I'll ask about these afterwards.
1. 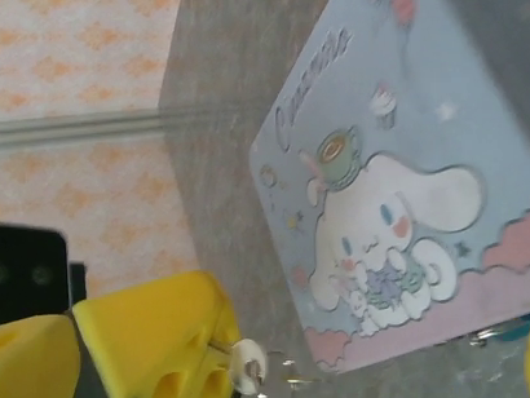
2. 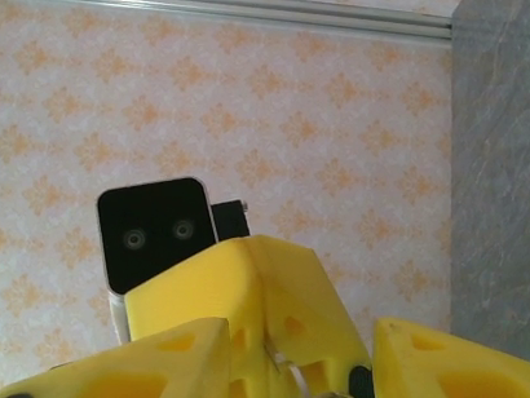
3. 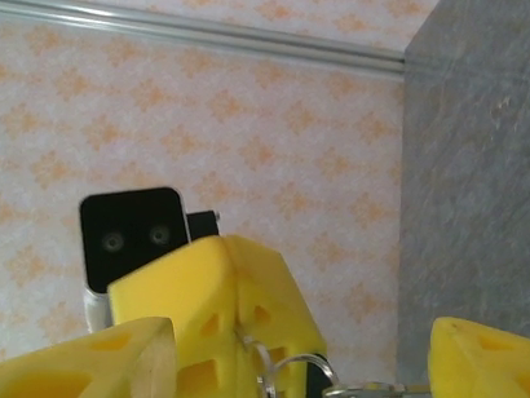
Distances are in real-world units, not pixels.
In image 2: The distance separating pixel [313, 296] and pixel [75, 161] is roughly 0.73 m.
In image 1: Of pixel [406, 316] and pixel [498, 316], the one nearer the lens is pixel [498, 316].
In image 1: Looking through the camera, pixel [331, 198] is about 0.22 m away.
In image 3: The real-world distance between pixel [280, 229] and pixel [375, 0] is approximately 0.37 m.
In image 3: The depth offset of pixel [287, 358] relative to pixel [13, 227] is -0.64 m.
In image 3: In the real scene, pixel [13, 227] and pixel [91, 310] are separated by 0.63 m, point to point.
